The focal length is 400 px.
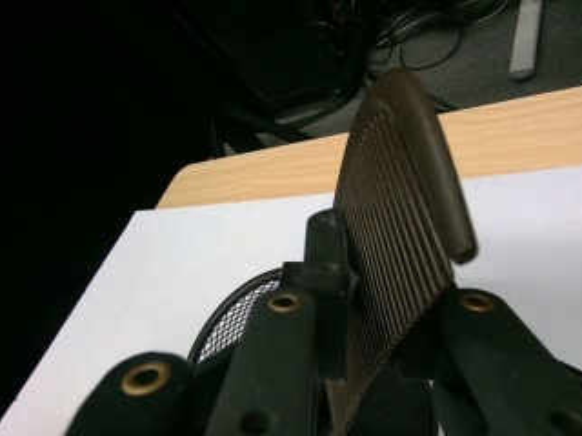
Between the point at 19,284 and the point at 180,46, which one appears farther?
the point at 180,46

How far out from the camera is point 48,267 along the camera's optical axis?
1134 millimetres

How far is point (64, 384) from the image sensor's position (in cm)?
40.9

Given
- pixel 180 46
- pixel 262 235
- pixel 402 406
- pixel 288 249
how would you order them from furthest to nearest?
pixel 180 46 → pixel 262 235 → pixel 288 249 → pixel 402 406

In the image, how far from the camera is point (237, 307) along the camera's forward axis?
0.192m

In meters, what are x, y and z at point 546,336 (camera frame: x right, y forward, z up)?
(0.129, 0.188, -0.060)

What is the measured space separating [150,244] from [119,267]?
0.049 m

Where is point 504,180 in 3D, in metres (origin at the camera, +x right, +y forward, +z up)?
(0.143, 0.252, 0.025)

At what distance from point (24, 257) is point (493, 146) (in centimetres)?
117.6

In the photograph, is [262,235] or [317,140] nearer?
[262,235]

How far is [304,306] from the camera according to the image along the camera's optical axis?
7.2 cm

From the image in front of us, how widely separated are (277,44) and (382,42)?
546 millimetres

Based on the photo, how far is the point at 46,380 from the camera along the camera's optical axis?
1.409ft

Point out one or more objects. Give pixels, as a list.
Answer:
- comb (399, 237)

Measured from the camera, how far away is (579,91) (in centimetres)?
28.4

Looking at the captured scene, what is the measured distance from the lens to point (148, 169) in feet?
4.653

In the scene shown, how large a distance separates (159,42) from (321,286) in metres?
1.347

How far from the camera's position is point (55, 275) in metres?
1.146
